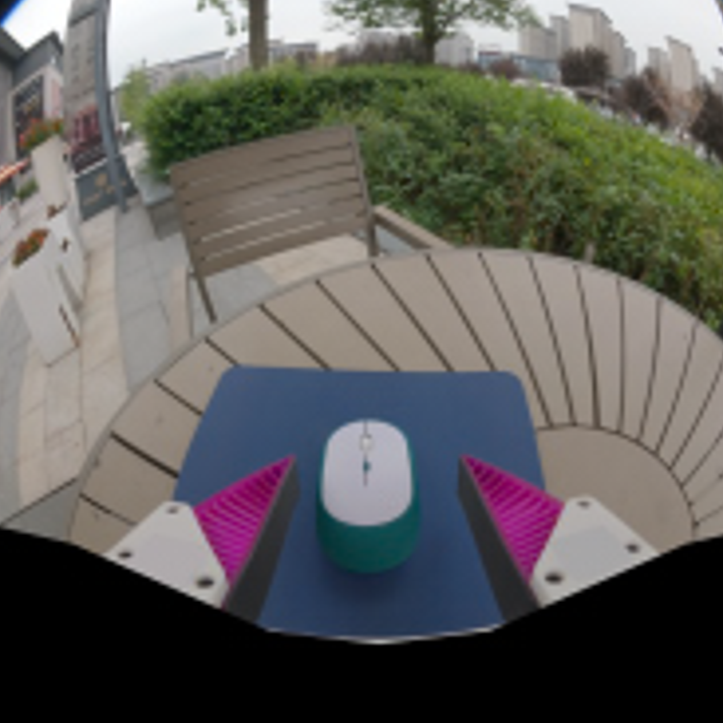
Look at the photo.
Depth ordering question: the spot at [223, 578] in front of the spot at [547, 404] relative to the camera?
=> Yes.
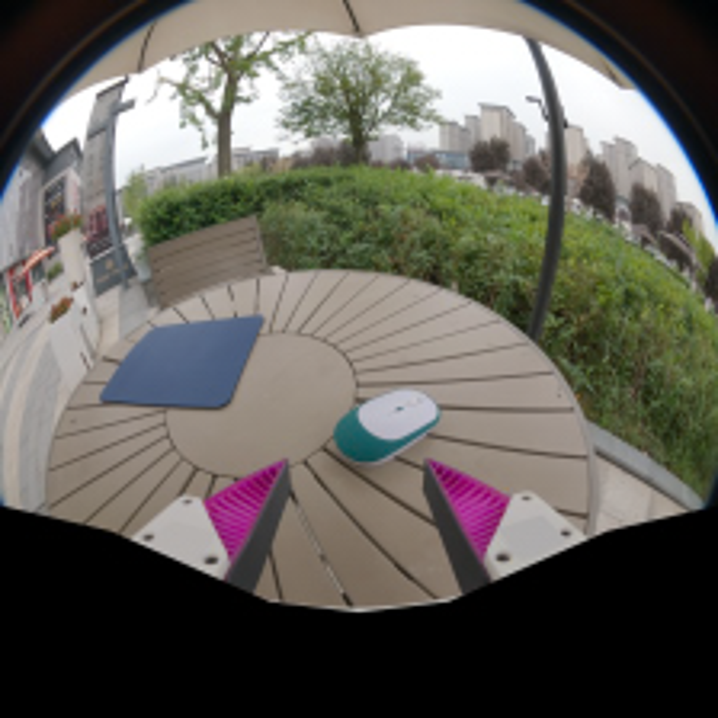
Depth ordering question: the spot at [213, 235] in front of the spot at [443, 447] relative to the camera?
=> No.
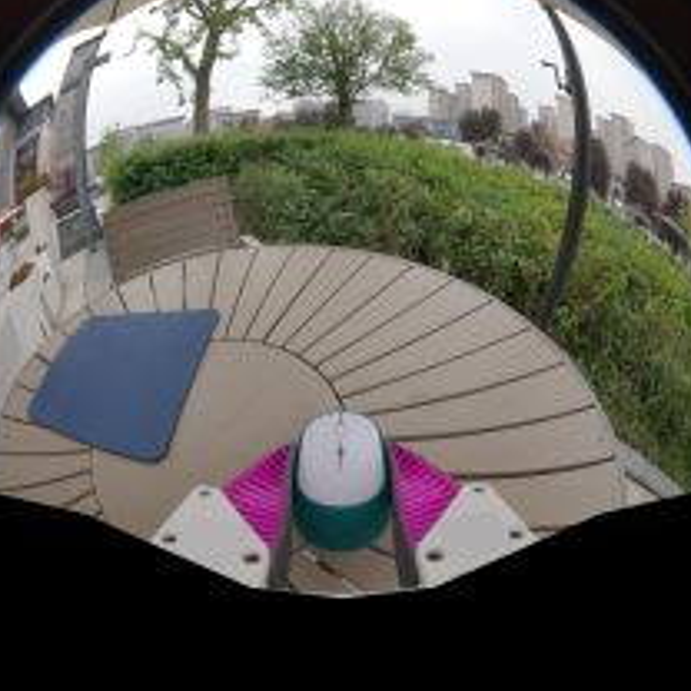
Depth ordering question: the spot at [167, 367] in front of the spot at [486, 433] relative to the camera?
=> No.
